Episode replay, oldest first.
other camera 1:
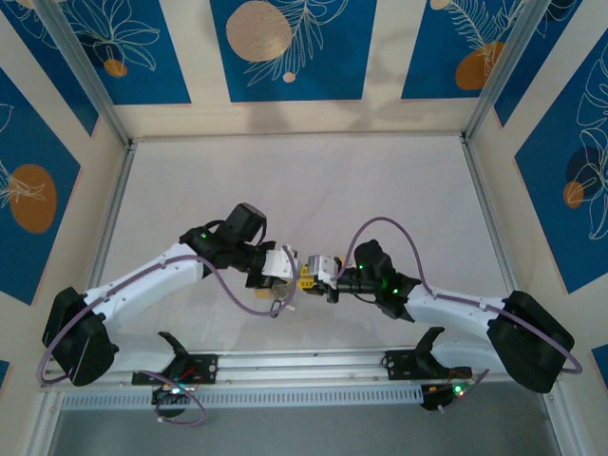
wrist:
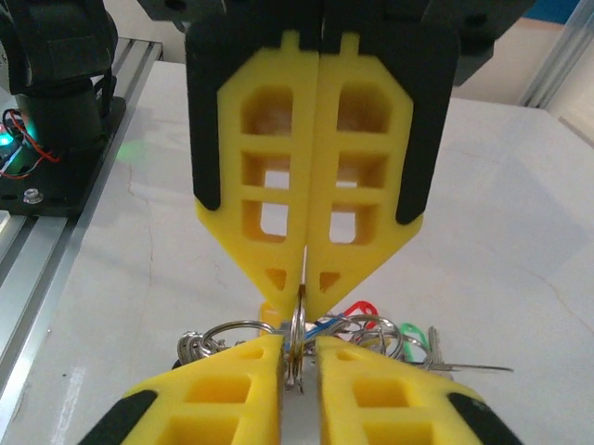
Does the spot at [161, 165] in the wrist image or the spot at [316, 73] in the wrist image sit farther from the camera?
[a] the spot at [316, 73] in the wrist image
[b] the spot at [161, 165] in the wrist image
[b] the spot at [161, 165] in the wrist image
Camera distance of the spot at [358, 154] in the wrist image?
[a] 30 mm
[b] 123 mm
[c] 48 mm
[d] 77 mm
[d] 77 mm
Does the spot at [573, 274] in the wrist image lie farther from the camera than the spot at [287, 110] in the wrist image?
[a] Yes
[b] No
[a] Yes
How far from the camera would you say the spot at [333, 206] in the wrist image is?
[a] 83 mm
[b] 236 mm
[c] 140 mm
[a] 83 mm
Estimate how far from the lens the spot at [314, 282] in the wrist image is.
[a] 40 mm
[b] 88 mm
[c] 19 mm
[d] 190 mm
[b] 88 mm
